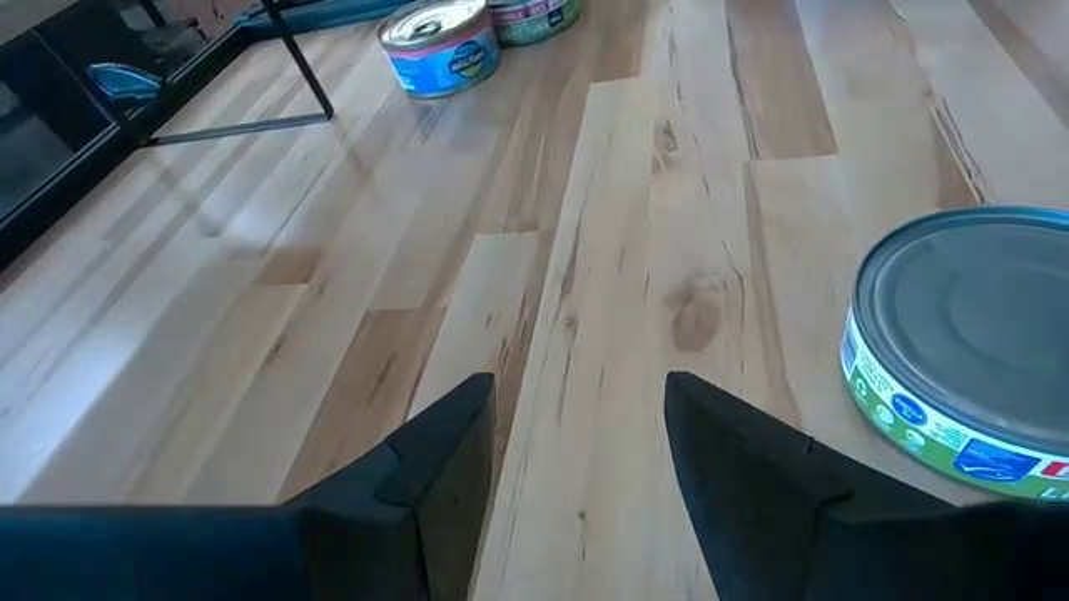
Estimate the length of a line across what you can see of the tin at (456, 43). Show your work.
Actual span ~ 7.5 cm
Edges: (392, 60), (494, 33)
Apparent span = sqrt((494 - 392)**2 + (60 - 33)**2) = 106 px
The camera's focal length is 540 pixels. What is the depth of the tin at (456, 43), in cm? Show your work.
Distance from the camera = focal length * actual span / apparent span = 540 * 7.5 / 106 = 38.2 cm
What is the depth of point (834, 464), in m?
0.068
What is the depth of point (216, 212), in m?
0.365
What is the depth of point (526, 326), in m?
0.231
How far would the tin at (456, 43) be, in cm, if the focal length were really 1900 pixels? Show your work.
Distance from the camera = focal length * actual span / apparent span = 1900 * 7.5 / 106 = 134.4 cm
